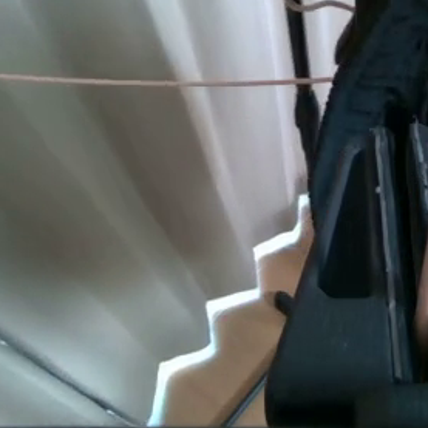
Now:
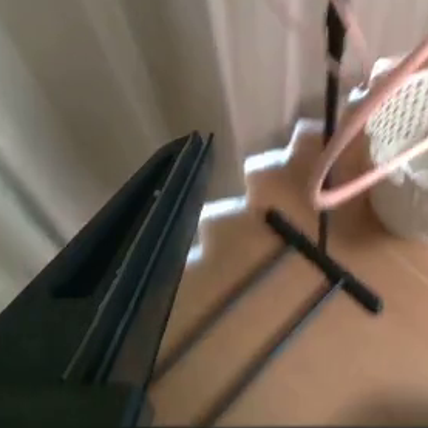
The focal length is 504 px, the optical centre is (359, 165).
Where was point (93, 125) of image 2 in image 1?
[78, 248]
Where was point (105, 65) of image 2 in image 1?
[84, 187]
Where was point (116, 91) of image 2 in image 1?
[99, 211]
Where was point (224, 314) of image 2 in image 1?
[244, 415]
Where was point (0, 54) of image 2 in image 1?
out of view
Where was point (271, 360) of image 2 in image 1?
out of view
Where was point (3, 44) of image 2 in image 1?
out of view
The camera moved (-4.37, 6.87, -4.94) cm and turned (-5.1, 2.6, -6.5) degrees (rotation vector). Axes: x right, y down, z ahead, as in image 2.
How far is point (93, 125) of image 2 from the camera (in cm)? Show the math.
Match in image 1: (78, 248)
Lens distortion: small
Corrected for the turn = (78, 248) rotated by (5.1, -2.6, 6.5) degrees = (44, 170)
Disparity in x = 44 − 93 = -49 px
Pixels from centre = 44 − 359 = -315 px
Depth = (focal length × move right − pixels from centre × move ahead) ÷ disparity = (504 × (-4.37) − (-315) × (-4.94)) ÷ (-49) = (-2202.48 − 1556.1) ÷ (-49) = -3758.58 ÷ (-49) = 76.7 cm
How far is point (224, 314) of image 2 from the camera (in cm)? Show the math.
Match in image 1: (244, 415)
Lens distortion: too large to triangulate
Depth ≈ 119.3 cm
